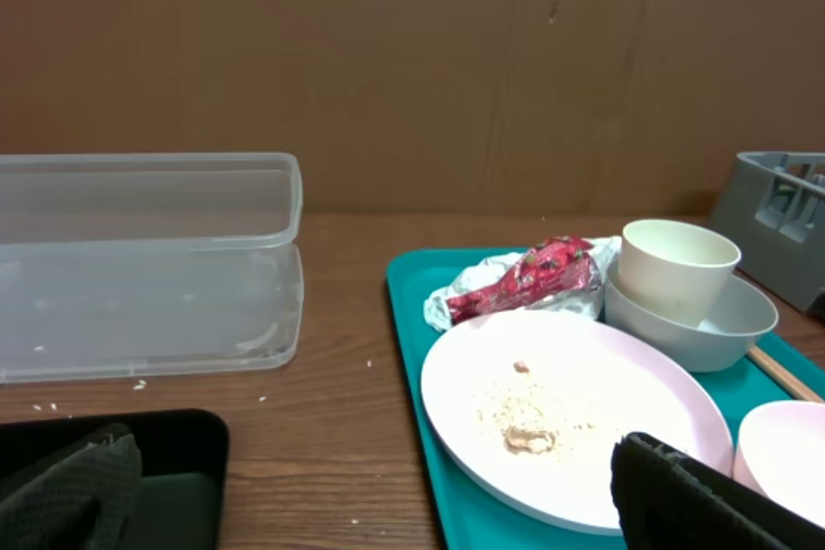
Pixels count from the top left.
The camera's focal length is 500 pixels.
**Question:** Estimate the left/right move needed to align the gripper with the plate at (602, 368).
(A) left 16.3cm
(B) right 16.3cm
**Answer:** B

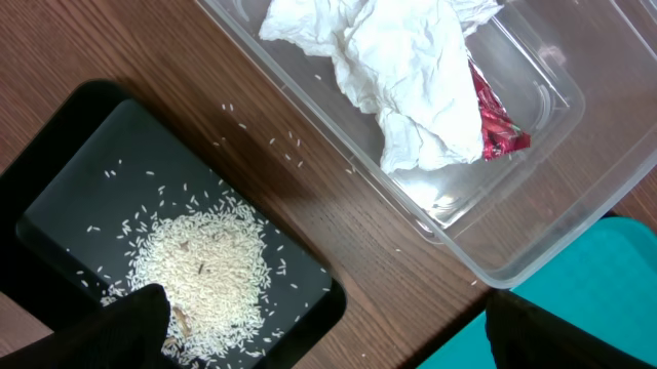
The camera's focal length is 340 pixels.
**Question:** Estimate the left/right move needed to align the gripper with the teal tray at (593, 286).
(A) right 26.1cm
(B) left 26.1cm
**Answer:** A

